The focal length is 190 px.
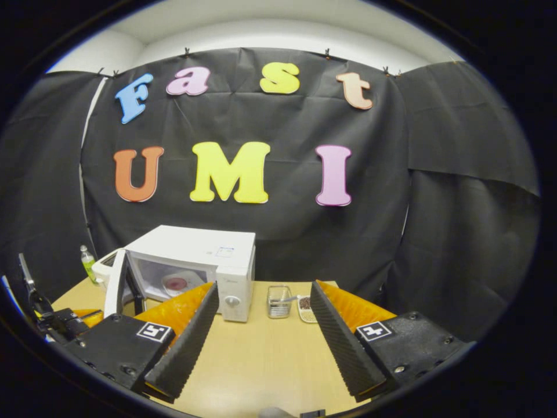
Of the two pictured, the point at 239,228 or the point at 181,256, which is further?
the point at 239,228

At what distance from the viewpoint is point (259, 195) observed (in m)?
0.835

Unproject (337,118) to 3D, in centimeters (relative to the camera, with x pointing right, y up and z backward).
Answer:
(29.7, 49.2, -77.5)

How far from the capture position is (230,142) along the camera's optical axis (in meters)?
0.785

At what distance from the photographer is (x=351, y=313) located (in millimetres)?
92

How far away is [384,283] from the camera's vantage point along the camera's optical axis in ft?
3.141

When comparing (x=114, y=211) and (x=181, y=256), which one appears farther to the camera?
(x=114, y=211)

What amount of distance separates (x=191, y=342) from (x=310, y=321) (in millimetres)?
581

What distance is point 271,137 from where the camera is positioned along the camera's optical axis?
2.609ft

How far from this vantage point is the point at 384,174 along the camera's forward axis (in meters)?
0.832

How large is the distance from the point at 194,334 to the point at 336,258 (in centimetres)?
93.4

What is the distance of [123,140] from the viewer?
2.146 ft

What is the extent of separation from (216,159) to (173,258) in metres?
0.539

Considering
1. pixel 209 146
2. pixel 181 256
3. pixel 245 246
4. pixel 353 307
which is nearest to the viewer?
pixel 353 307

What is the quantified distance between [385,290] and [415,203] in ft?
2.028

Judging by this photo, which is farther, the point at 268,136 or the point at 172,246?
the point at 268,136

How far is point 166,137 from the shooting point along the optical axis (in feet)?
2.278

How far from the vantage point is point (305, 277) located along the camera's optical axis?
92.4cm

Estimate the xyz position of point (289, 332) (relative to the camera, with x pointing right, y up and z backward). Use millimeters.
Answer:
(48, -439, -464)

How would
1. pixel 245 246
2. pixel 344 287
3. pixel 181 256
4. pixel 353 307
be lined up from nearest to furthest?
pixel 353 307 < pixel 181 256 < pixel 245 246 < pixel 344 287

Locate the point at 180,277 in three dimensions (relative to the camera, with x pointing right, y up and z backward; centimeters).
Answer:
(-34.8, -28.0, -56.1)

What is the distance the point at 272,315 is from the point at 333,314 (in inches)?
21.71

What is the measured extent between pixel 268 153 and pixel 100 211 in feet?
3.383
